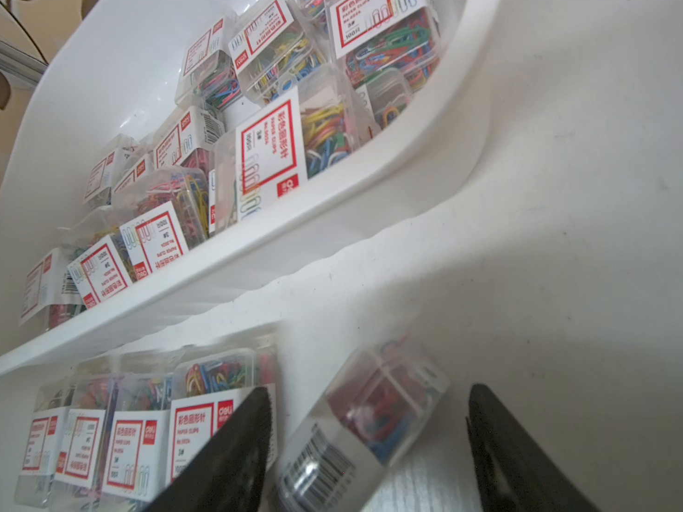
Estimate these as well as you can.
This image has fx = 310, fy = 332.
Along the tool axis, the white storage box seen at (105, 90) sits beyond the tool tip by 25 cm.
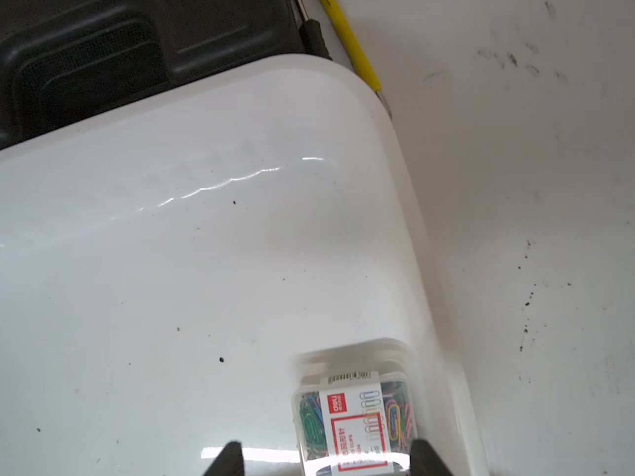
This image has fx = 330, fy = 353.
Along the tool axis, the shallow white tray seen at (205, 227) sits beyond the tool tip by 15 cm.
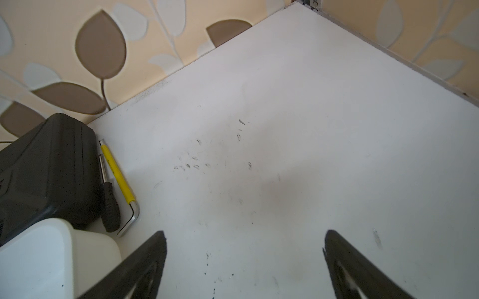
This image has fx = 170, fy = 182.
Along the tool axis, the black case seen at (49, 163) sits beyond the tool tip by 12 cm.
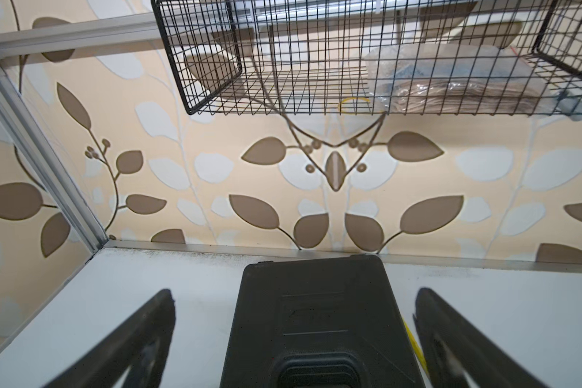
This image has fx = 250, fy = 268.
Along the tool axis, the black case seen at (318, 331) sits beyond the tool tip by 13 cm.
